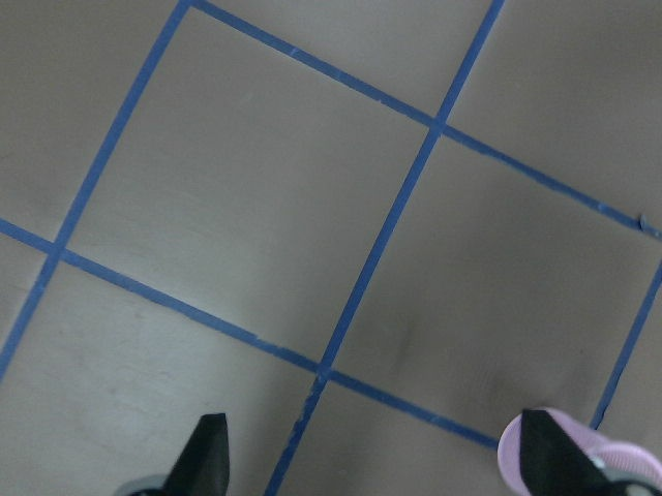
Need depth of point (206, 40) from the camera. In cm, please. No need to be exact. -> 40
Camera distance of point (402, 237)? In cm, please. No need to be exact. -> 41
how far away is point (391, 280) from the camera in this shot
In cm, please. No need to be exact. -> 41
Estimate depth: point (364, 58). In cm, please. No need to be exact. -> 42
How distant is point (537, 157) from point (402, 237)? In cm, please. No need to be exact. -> 14
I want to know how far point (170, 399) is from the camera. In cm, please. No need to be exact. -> 38
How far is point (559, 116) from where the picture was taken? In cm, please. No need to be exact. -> 43
